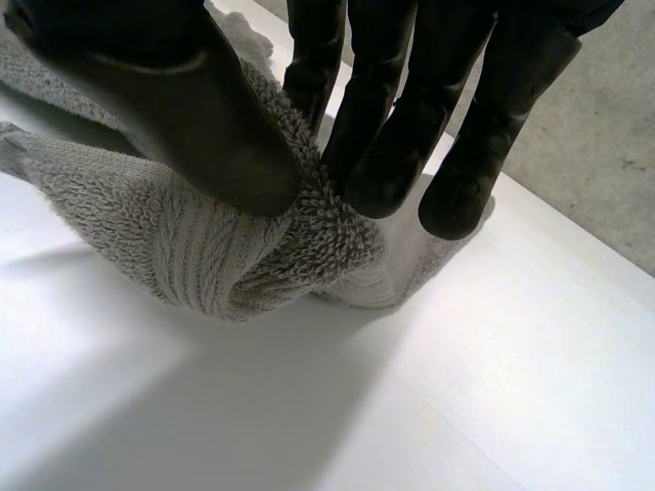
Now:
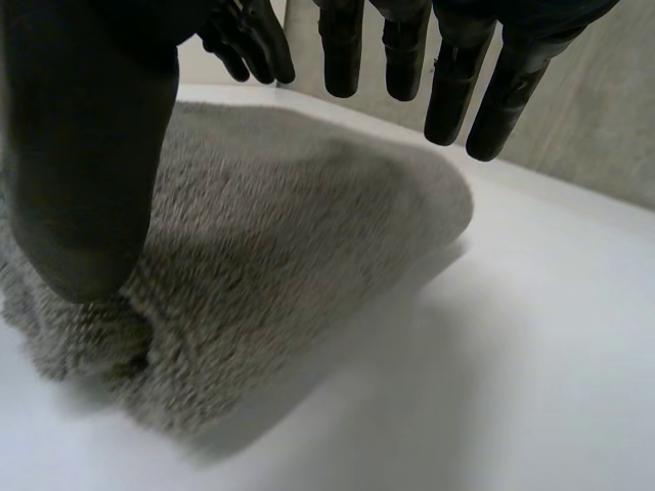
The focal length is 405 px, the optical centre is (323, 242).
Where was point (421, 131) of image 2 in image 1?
[287, 22]
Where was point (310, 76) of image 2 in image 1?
out of view
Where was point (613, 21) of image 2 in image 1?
out of view
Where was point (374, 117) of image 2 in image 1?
out of view
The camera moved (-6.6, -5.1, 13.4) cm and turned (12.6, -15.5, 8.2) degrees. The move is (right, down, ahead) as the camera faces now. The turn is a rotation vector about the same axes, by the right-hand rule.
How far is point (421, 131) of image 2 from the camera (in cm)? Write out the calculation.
Same point in image 1: (287, 22)
Lens distortion: small
Corrected for the turn = (287, 22) rotated by (-12.6, 15.5, -8.2) degrees = (373, 125)
Parallax in x = 373 - 421 = -48 px
Pixels from centre = 373 - 323 = 50 px
Depth = (focal length * move right - pixels from centre * move ahead) / parallax = (405 * (-6.6) - 50 * 13.4) / (-48) = (-2673 - 670) / (-48) = -3343 / (-48) = 69.6 cm
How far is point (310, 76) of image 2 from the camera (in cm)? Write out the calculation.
Same point in image 1: out of view, so can't triangulate
Estimated depth ≈ 84.0 cm
